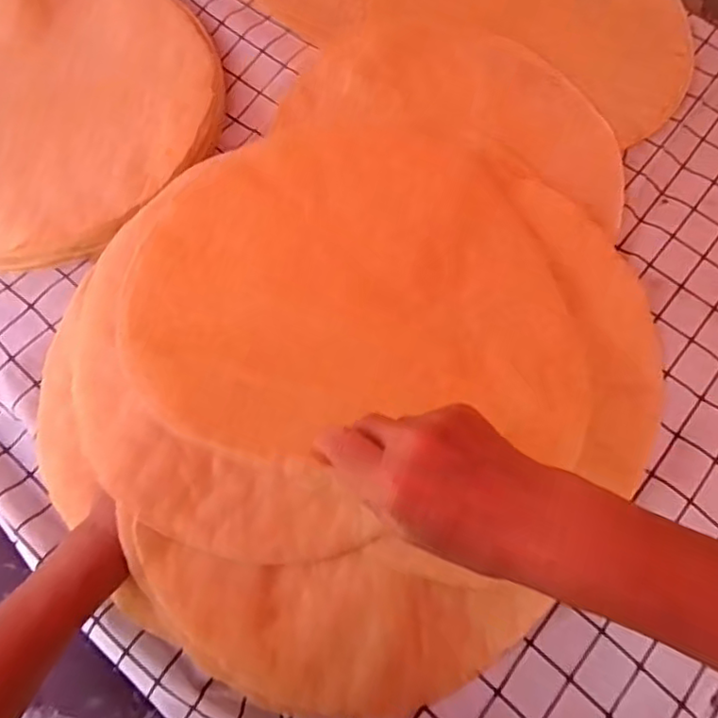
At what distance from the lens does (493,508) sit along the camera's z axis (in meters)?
0.287

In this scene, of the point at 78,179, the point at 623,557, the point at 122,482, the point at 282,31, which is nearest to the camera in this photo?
the point at 623,557

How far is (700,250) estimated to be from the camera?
1.832 feet

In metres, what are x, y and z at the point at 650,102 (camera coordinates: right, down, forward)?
(0.316, -0.279, 0.594)

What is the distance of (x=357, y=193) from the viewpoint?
488 millimetres

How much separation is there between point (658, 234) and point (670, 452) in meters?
0.208

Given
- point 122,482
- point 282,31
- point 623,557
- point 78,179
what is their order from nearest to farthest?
point 623,557 → point 122,482 → point 78,179 → point 282,31

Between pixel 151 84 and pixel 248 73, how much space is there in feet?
0.349

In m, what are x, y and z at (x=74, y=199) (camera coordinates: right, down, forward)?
(-0.278, -0.157, 0.547)

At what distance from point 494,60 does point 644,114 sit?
0.170 metres

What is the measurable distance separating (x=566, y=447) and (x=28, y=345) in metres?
0.471

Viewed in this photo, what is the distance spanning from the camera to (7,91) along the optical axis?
0.584 m

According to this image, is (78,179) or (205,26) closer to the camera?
(78,179)

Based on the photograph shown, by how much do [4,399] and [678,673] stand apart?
592mm

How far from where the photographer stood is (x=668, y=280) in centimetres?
54.7

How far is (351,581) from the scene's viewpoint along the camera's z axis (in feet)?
1.525

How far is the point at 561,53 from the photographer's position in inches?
23.76

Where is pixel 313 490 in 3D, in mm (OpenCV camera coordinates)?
(-35, 95, 465)

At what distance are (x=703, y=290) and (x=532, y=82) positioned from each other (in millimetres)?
274

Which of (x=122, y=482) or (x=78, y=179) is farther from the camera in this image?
(x=78, y=179)

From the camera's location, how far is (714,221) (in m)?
0.565

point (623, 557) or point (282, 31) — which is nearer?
point (623, 557)

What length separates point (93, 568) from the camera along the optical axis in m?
0.432
